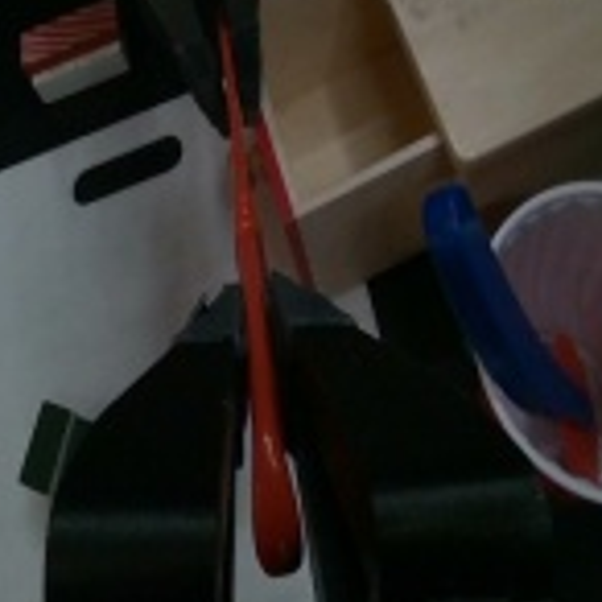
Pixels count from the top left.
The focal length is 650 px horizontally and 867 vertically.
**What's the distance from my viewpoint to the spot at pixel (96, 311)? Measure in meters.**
I'd say 0.402 meters.

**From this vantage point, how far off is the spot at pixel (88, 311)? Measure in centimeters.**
It's roughly 40.3 centimeters from the lens.

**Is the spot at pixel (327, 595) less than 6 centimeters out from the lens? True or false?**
false

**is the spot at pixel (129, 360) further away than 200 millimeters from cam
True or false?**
true

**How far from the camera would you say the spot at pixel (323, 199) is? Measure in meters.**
Looks like 0.312 meters.

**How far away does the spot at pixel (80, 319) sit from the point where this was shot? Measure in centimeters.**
Maybe 40.2 centimeters.

